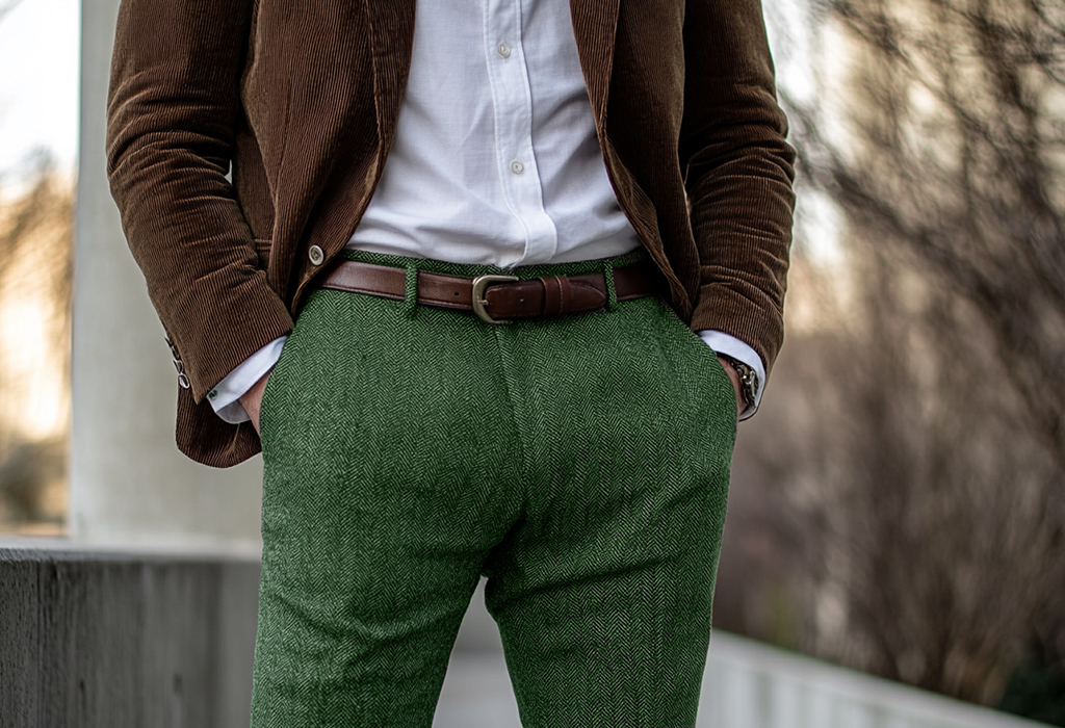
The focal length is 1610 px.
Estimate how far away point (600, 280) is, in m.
1.57
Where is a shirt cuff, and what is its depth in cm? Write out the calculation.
Pixel: (742, 356)
Edge pixels: (711, 329), (760, 404)
Apparent size = sqrt((760 - 711)^2 + (404 - 329)^2) = 90 px
Physical size ≈ 9.1 cm
Distance = focal length * physical size / apparent size = 1610 * 9.1 / 90 = 162.8 cm
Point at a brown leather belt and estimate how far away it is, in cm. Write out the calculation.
Pixel: (497, 289)
Edge pixels: (321, 286), (654, 292)
Apparent size = sqrt((654 - 321)^2 + (292 - 286)^2) = 333 px
Physical size ≈ 31.0 cm
Distance = focal length * physical size / apparent size = 1610 * 31.0 / 333 = 149.9 cm
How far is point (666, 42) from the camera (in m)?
1.64
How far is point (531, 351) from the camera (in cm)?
150.0
